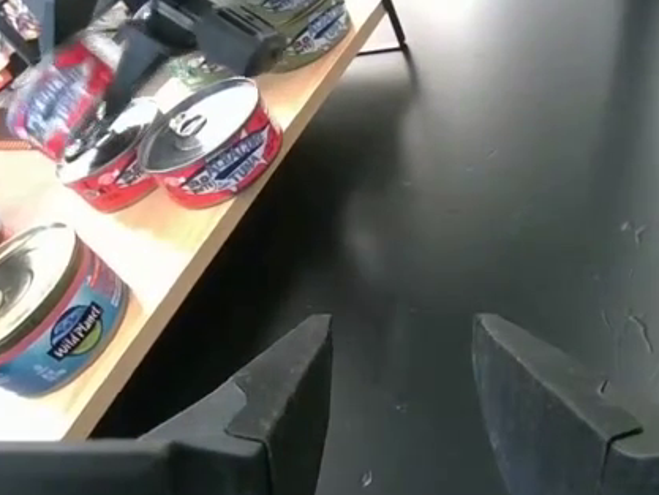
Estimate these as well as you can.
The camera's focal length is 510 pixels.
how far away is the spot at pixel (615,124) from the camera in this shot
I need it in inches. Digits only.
10.7
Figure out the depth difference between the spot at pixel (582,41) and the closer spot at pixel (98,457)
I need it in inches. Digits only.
11.7
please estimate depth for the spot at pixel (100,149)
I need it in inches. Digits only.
12.9
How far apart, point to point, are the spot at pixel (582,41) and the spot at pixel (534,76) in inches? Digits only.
1.7
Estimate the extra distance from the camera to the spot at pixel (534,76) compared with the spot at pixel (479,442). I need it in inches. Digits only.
5.2
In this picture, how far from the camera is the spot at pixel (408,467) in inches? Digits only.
8.0
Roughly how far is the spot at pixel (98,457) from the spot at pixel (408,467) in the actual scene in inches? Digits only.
7.5
